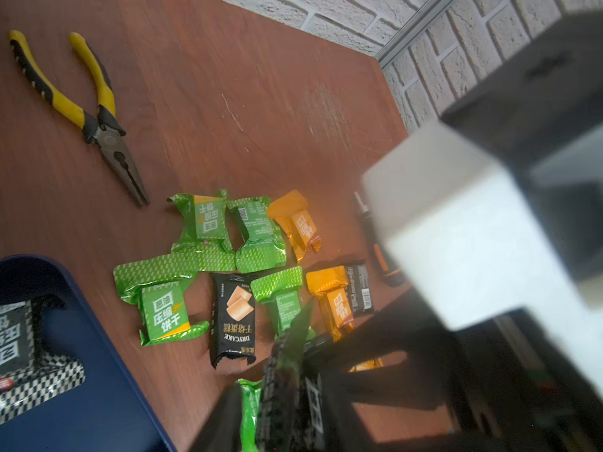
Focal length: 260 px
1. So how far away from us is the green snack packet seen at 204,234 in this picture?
25.9 centimeters
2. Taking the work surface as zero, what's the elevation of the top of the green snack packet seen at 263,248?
1.9 centimeters
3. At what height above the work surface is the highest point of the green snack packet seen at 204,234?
2.1 centimeters
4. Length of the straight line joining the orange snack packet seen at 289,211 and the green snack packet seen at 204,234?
12.0 centimeters
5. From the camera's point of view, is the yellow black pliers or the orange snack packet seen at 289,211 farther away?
the orange snack packet
